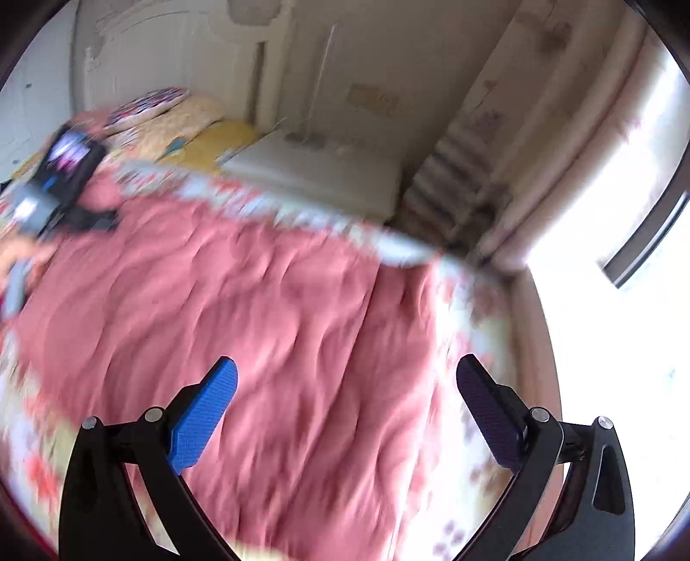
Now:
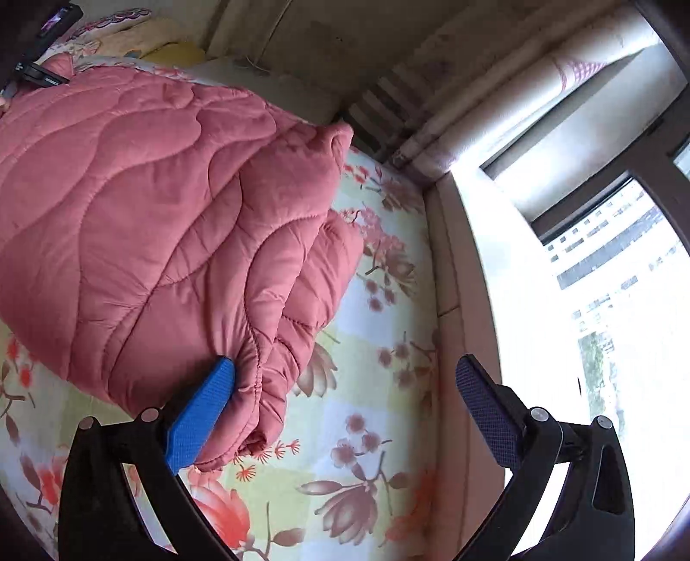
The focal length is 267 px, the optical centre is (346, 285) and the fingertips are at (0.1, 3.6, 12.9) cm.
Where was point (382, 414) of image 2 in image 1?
[469, 518]
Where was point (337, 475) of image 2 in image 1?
out of view
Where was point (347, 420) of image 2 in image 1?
[444, 526]
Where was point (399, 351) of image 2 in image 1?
[486, 465]
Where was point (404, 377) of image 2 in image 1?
[488, 485]
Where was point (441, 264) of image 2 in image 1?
[524, 362]
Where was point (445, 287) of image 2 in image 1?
[527, 385]
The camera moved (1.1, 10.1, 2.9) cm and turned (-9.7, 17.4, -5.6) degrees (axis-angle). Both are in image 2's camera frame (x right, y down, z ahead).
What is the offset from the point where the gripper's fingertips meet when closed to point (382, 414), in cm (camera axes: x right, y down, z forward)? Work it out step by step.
In image 1: (469, 518)
Lens distortion: too large to triangulate
Depth by eye ≈ 20.1 cm
Right of the camera ≈ 3.0 cm
Down from the camera ≈ 10.7 cm
From the fingertips = (right, down, depth) - fingertips = (3.0, 10.7, 20.1) - (0.1, 3.6, 12.9) = (2.9, 7.1, 7.2) cm
Would closing now pinch that exact spot? no
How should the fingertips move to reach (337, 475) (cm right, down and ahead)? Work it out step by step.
In image 1: out of view, so can't triangulate
Depth by eye ≈ 16.6 cm
Right of the camera ≈ -0.7 cm
Down from the camera ≈ 14.5 cm
From the fingertips = (right, down, depth) - fingertips = (-0.7, 14.5, 16.6) - (0.1, 3.6, 12.9) = (-0.8, 10.9, 3.7) cm
Would closing now pinch that exact spot? no
